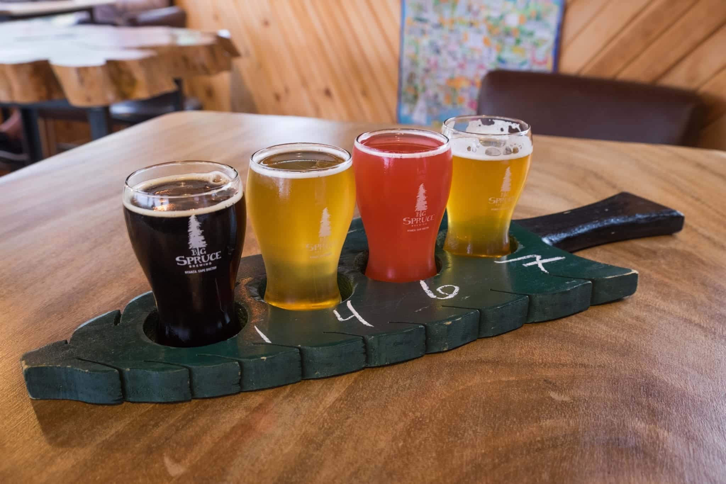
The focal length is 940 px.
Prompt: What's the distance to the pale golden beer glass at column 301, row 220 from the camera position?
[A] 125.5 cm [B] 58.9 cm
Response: [B] 58.9 cm

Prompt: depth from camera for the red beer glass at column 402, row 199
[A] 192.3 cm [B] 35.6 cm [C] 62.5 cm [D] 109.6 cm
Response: [C] 62.5 cm

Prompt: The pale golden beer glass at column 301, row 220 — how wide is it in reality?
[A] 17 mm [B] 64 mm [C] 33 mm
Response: [B] 64 mm

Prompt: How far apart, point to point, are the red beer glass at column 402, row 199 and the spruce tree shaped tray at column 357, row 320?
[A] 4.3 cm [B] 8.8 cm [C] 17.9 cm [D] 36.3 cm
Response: [B] 8.8 cm

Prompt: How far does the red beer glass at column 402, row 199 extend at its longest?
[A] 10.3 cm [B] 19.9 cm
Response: [A] 10.3 cm

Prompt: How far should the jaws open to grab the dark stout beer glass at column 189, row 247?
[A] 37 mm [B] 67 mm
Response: [B] 67 mm

